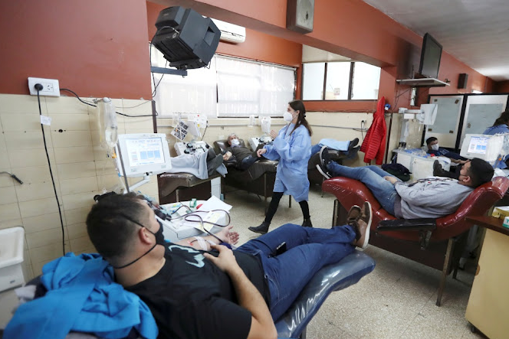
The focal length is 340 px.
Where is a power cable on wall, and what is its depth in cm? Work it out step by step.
Pixel: (47, 154)
Endpoints: (36, 83), (64, 255)
Apparent span = √((64 - 36)² + (255 - 83)²) = 174 px
Physical span ≈ 86.4 cm
Distance from the camera = focal length · physical span / apparent span = 340 · 86.4 / 174 = 168.8 cm
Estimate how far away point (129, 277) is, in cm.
114.9
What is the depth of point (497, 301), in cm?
173.7
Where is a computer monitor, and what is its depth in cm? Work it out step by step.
Pixel: (142, 154)
Endpoints: (117, 154), (169, 154)
Apparent span = 169 - 117 = 52 px
Physical span ≈ 28.6 cm
Distance from the camera = focal length · physical span / apparent span = 340 · 28.6 / 52 = 187.0 cm
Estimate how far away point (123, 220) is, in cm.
110.9
